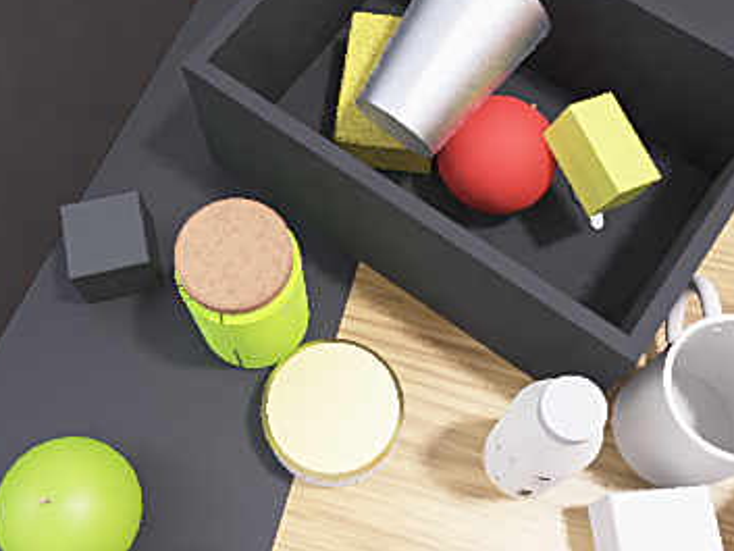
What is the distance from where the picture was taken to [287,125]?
0.512m

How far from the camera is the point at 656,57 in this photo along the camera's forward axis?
569mm

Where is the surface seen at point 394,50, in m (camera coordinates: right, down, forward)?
(0.016, -0.132, 0.537)

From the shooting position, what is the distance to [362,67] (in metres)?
0.615

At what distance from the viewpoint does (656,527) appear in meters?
0.504

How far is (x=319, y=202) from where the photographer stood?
1.870 ft

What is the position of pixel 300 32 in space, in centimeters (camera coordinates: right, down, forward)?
(-4.5, -16.4, 61.4)

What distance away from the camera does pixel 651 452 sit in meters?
0.525

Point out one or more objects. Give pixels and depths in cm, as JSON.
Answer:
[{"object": "can", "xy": [333, 412], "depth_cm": 54.3}, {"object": "block", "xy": [111, 246], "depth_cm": 56.2}]

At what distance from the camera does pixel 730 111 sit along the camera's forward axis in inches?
22.34

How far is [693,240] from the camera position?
0.491 m
